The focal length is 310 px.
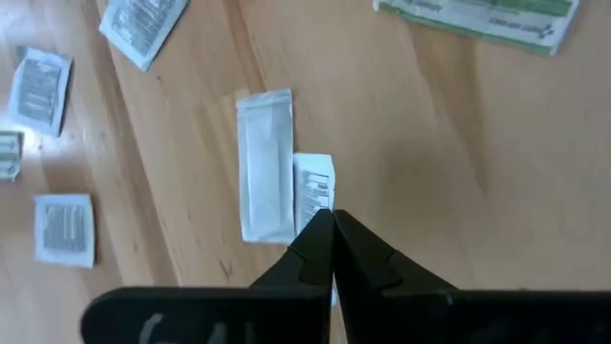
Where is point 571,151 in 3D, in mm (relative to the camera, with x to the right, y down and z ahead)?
(125, -11, 145)

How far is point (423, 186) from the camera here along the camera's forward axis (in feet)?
0.533

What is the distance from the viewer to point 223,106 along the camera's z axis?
0.189 m

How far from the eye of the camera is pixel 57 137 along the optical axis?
0.734 feet

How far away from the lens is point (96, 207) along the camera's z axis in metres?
0.218

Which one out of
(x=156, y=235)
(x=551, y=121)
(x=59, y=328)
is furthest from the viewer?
(x=59, y=328)

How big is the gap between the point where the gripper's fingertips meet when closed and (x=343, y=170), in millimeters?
68

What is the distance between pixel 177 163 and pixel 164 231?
0.152 ft

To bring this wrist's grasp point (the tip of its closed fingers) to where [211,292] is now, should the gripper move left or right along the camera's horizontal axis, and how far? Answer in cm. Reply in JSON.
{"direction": "left", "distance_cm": 2.1}

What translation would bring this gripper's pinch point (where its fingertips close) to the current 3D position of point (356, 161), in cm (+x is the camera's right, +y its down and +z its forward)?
(1.7, -2.6, 6.1)

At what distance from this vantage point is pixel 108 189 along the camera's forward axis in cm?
21.5

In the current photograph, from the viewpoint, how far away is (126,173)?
21.0cm

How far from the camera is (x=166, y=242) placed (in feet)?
0.672

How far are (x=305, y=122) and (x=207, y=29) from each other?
8.7 cm

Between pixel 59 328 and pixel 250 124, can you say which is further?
pixel 59 328

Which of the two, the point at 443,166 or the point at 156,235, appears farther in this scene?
the point at 156,235

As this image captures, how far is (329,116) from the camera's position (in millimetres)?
173

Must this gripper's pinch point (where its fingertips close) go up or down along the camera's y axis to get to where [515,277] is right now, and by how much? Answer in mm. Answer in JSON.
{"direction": "down", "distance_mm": 32}

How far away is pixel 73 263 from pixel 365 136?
22.7 centimetres

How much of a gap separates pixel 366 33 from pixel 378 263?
13.8 centimetres

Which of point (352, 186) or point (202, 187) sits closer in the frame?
point (352, 186)

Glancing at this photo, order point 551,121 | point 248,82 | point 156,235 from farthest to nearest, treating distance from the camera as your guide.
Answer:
point 156,235 > point 248,82 > point 551,121

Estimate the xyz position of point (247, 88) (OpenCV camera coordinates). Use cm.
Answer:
(-3.6, -5.2, 18.5)

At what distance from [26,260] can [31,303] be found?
1.33 inches

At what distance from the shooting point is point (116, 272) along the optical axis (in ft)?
0.710

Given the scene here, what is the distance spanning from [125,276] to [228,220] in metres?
0.092

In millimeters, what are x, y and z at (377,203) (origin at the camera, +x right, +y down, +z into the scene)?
(38, 15, 169)
